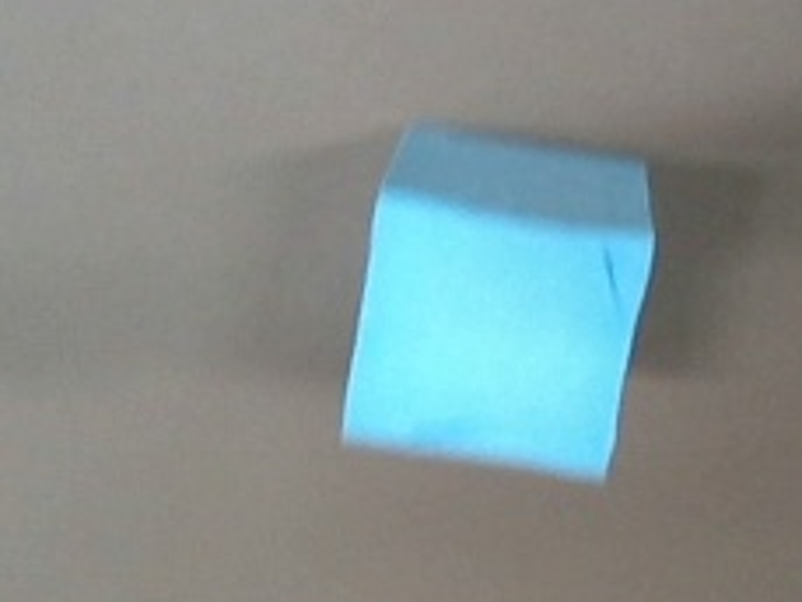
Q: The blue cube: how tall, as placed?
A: around 5.5 cm
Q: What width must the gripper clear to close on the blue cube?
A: around 6.0 cm
